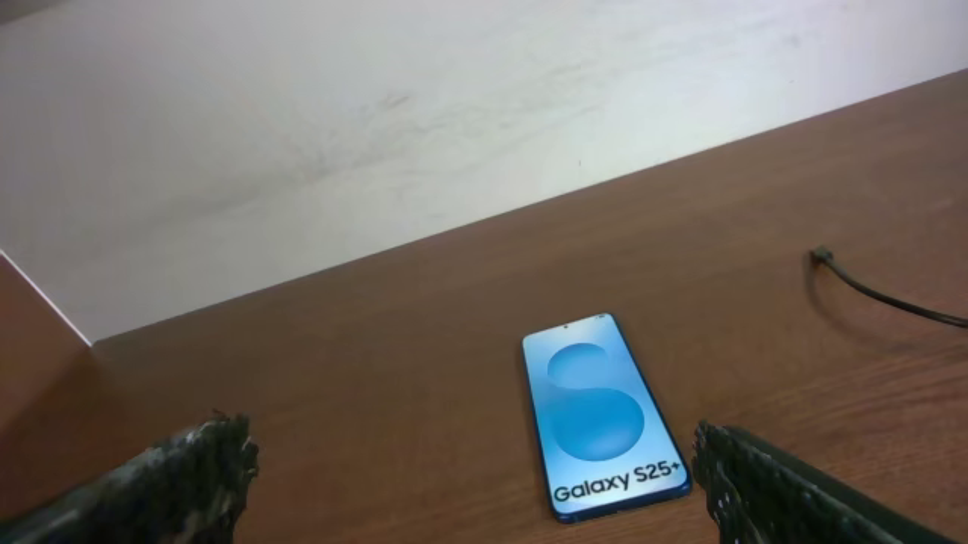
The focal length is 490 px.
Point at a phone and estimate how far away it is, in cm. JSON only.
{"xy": [616, 469], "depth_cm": 27.6}
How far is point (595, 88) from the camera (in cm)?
56.7
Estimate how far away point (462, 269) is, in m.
0.534
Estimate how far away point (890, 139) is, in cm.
50.1
